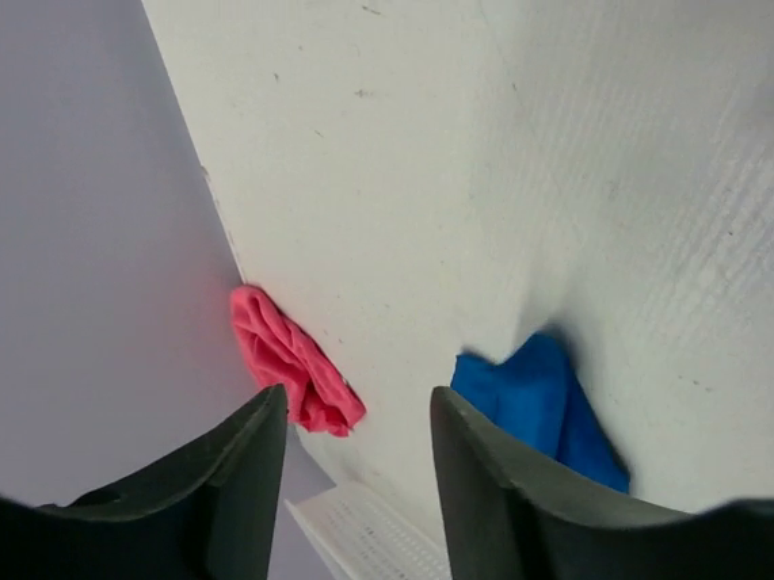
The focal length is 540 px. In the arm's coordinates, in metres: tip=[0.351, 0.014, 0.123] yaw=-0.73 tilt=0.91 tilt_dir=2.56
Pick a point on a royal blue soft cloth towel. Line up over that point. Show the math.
Royal blue soft cloth towel: pixel (532, 396)
Spot straight below the gripper: (608, 219)
Error right in the picture ≈ 0.012 m, ignoring height (the point only appears left of the landing spot because of the viewpoint)
Error up in the picture ≈ -0.098 m
Picture right, in the arm's axes = (cos(yaw), sin(yaw)) = (cos(-0.73), sin(-0.73)) = (0.745, -0.667)
Picture up, in the arm's axes = (-sin(yaw), cos(yaw)) = (0.667, 0.745)
Move = error right * picture right + error up * picture up = 0.012 * (0.745, -0.667) + (-0.098) * (0.667, 0.745) = (-0.056, -0.081) m
Target = tip + move = (0.351, 0.014) + (-0.056, -0.081) = (0.295, -0.067) m
Distance to move = sqrt((-0.056)^2 + (-0.081)^2) = 0.098 m
Lined up before the move (within 0.02 m)? 0.098 >= 0.02, so no
